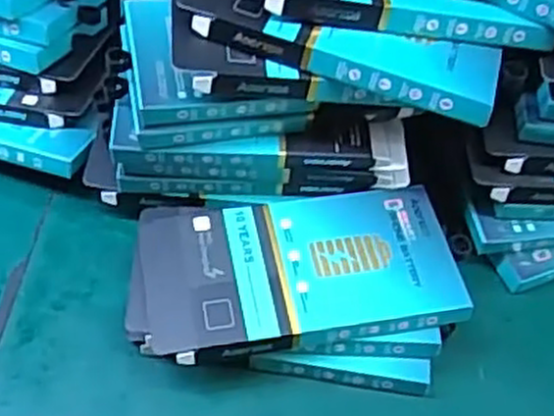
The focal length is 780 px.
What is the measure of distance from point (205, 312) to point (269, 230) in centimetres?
5.6

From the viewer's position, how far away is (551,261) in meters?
0.43

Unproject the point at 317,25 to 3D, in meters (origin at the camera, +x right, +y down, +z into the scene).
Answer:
(0.019, -0.085, 0.362)

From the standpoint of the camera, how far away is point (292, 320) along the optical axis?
0.36 m

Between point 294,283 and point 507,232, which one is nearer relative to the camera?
point 294,283

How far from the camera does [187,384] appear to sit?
37.7cm

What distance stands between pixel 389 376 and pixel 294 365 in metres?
0.05

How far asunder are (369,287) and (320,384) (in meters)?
0.05

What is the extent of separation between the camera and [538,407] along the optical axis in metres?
0.39

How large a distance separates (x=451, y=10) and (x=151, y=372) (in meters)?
0.23

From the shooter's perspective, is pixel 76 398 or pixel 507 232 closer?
pixel 76 398

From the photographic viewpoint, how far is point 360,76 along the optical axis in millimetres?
355

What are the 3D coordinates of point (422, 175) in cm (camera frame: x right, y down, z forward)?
(8.7, -2.0, 46.9)

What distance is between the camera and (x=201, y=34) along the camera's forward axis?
1.191 feet

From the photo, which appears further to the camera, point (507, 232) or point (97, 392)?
point (507, 232)

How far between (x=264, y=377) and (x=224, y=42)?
0.16 meters

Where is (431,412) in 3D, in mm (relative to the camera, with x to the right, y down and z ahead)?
(75, 99, 378)

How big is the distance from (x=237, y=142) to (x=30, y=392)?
0.520 ft

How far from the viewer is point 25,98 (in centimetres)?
43.5

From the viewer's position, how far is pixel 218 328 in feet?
1.17

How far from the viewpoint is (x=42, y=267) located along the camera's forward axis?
16.34 inches
